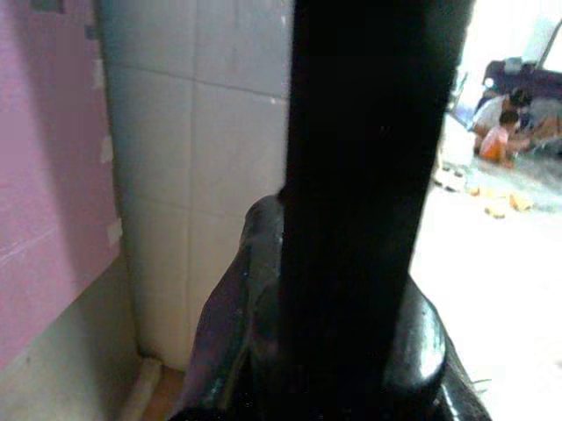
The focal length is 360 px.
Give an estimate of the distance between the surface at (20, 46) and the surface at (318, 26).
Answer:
15.7 inches
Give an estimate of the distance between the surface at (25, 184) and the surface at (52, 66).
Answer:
4.9 inches
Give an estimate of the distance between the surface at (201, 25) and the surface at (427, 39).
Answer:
21.0 inches
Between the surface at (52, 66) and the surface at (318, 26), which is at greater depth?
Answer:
The surface at (52, 66)
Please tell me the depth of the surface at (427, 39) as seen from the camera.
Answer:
1.8 inches
